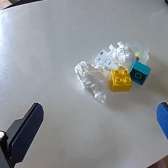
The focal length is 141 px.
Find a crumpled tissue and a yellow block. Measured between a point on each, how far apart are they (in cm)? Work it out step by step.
Crumpled tissue: at (90, 77), depth ≈ 20.9 cm
Yellow block: at (120, 80), depth ≈ 22.3 cm
Gap across the image ≈ 4.7 cm
Depth gap = 22.3 - 20.9 = 1.4 cm
Distance = √(gap across the image² + depth gap²) = √(4.7² + 1.4²) = 4.9 cm
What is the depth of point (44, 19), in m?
0.354
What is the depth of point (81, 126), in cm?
19.0
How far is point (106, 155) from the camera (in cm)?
16.6
